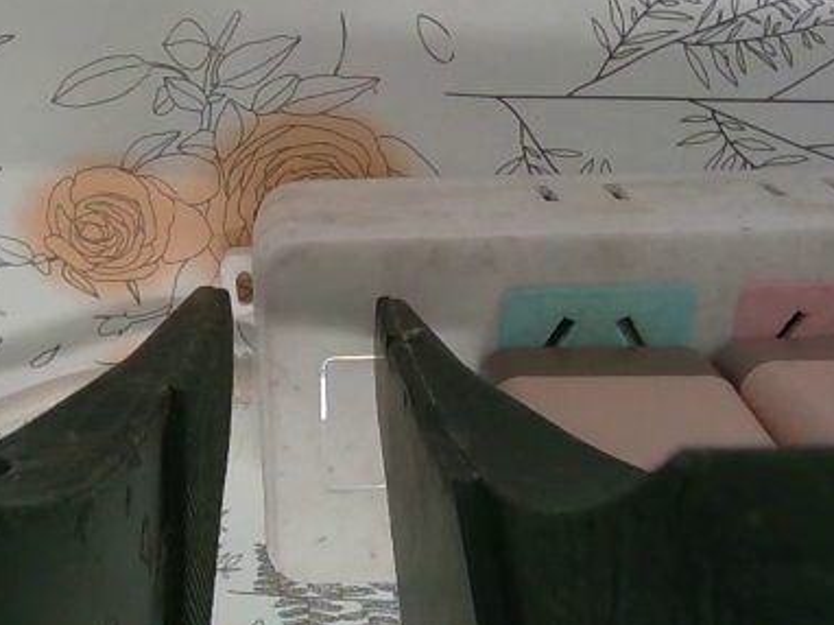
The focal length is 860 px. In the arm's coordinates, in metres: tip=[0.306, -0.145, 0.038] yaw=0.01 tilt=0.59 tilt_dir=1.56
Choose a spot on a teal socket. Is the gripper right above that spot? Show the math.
Teal socket: pixel (594, 315)
Where the gripper would land: (300, 308)
Offset right in the image ≈ 0.053 m
Offset up in the image ≈ -0.002 m
Image right, in the arm's axes = (cos(yaw), sin(yaw)) = (cos(0.01), sin(0.01)) = (1.000, 0.010)
Image up, in the arm's axes = (-sin(yaw), cos(yaw)) = (-0.010, 1.000)
Move = offset right * image right + offset up * image up = 0.053 * (1.000, 0.010) + (-0.002) * (-0.010, 1.000) = (0.053, -0.001) m
Target = tip + move = (0.306, -0.145) + (0.053, -0.001) = (0.359, -0.146) m
Distance to move = sqrt(0.053^2 + (-0.001)^2) = 0.053 m
Lined up (within 0.02 m)? 0.053 >= 0.02, so no
